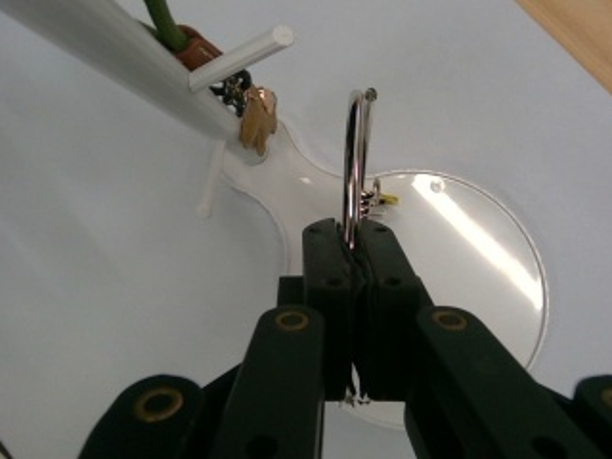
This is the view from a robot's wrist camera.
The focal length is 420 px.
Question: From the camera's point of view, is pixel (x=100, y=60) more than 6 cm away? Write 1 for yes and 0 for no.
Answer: 1

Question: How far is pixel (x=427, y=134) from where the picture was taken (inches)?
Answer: 11.0 in

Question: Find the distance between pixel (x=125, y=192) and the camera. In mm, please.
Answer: 316 mm

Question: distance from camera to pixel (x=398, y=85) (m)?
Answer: 0.283 m

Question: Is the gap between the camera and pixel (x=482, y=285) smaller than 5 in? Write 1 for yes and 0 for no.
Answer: 0

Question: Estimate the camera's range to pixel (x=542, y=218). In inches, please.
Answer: 10.5 in

